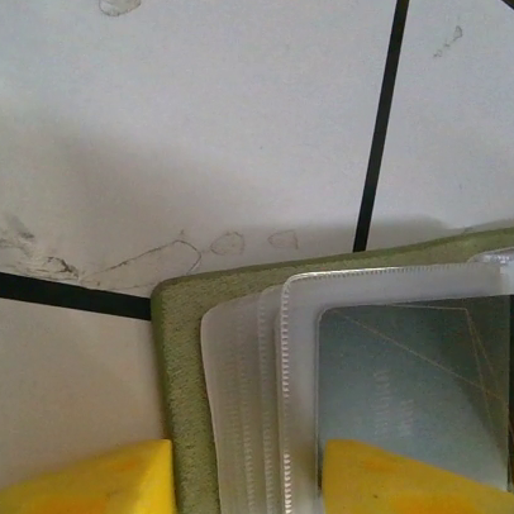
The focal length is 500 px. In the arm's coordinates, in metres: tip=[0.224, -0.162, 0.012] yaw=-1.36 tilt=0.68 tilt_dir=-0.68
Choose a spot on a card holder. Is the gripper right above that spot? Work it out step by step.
Card holder: pixel (176, 379)
Going straight down, the gripper lands at: (247, 462)
Gap right in the image ≈ -0.012 m
Gap up in the image ≈ 0.017 m
Image right, in the arm's axes = (cos(yaw), sin(yaw)) = (cos(-1.36), sin(-1.36)) = (0.209, -0.978)
Image up, in the arm's axes = (-sin(yaw), cos(yaw)) = (0.978, 0.209)
Move = gap right * image right + gap up * image up = -0.012 * (0.209, -0.978) + 0.017 * (0.978, 0.209) = (0.014, 0.015) m
Goal = tip + move = (0.224, -0.162) + (0.014, 0.015) = (0.238, -0.147) m
Length of the move = sqrt(0.014^2 + 0.015^2) = 0.021 m
Lined up (within 0.02 m)? 0.021 >= 0.02, so no
